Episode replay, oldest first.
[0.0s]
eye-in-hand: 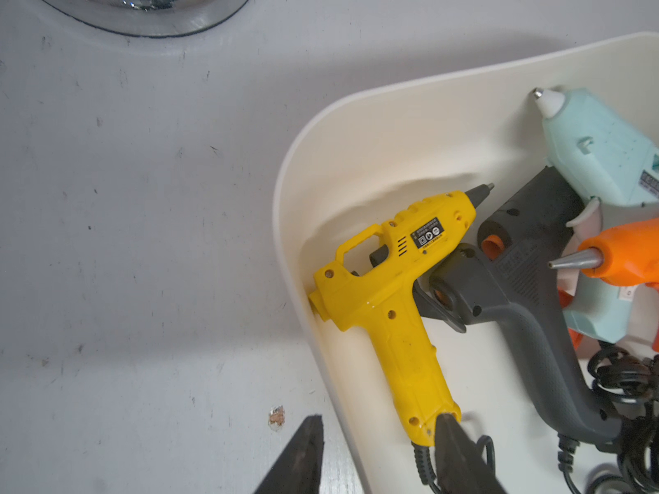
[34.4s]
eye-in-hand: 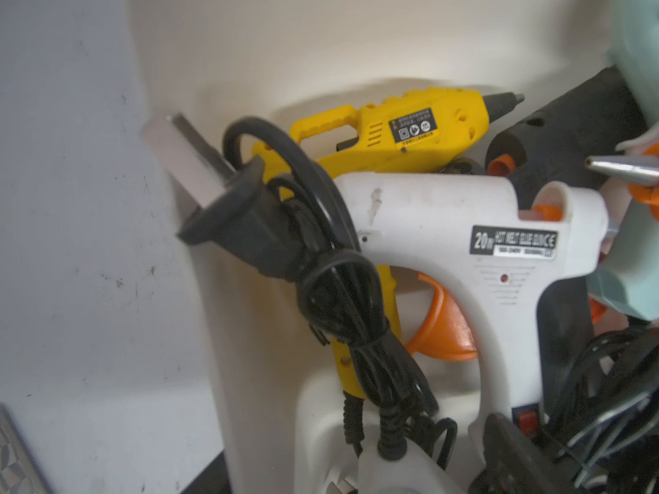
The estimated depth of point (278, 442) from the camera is 11.4cm.
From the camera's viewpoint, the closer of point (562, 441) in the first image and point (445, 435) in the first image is point (445, 435) in the first image.
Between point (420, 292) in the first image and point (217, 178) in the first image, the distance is 13.9cm.
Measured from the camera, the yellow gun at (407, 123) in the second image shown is 10.9cm away.
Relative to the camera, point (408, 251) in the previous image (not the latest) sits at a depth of 14.9cm.
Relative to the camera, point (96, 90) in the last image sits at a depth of 14.8cm.
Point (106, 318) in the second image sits 14.1cm from the camera.
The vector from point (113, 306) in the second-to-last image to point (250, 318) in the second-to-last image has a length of 7.1cm.
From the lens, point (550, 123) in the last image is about 10.3cm away.
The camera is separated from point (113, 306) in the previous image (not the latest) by 16.0cm.
